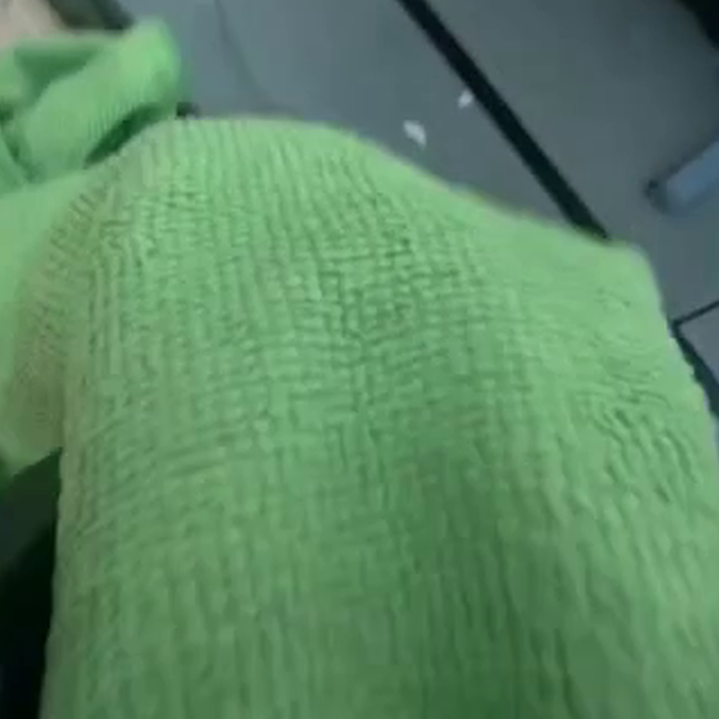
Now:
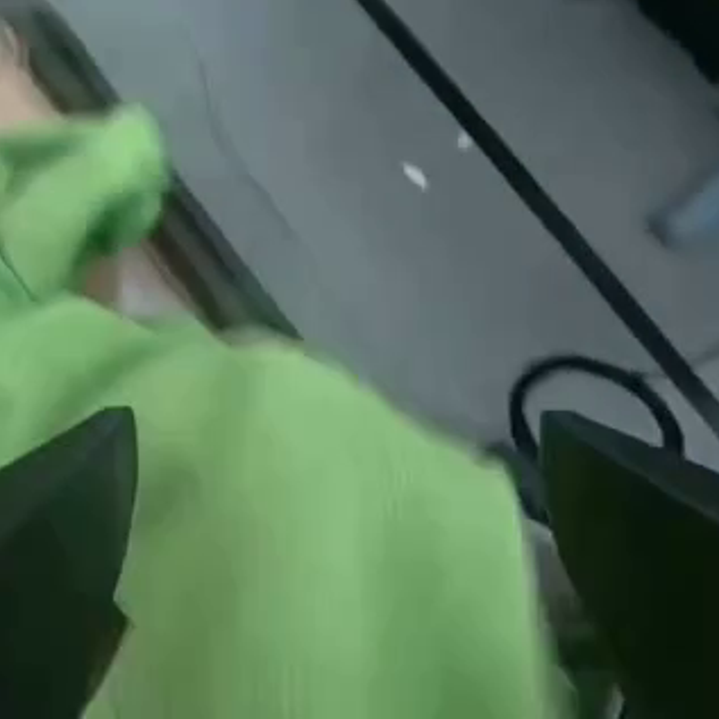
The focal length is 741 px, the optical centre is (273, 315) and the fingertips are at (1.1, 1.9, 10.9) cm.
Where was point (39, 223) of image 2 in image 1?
[56, 126]
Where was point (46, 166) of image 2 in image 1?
[63, 76]
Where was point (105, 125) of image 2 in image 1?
[121, 39]
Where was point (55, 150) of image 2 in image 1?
[71, 62]
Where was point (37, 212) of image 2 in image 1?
[54, 115]
